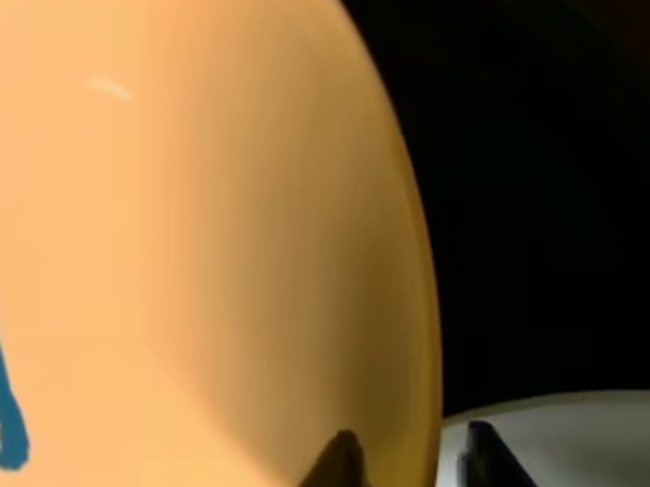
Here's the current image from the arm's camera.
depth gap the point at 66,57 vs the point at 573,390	1.3 in.
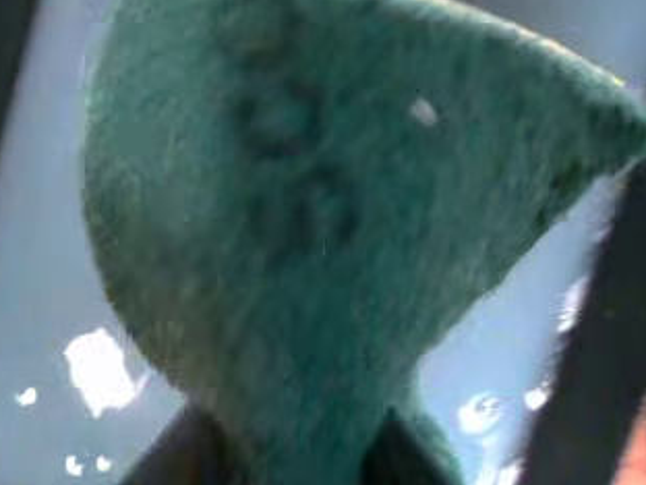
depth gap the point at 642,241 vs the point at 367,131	3.9 in.
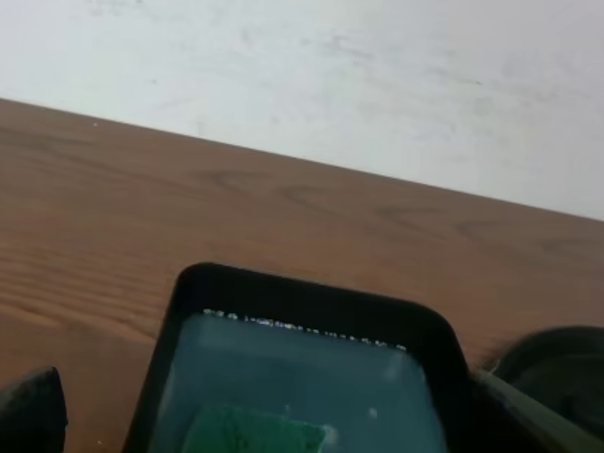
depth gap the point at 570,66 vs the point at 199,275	10.7 in.
